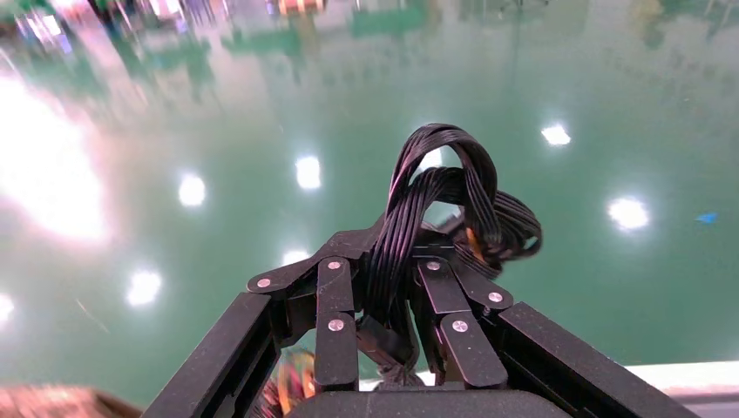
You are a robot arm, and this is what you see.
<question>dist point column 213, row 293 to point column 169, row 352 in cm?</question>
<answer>31 cm</answer>
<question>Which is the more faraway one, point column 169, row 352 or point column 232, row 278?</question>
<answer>point column 232, row 278</answer>
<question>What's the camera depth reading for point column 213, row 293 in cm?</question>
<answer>176 cm</answer>
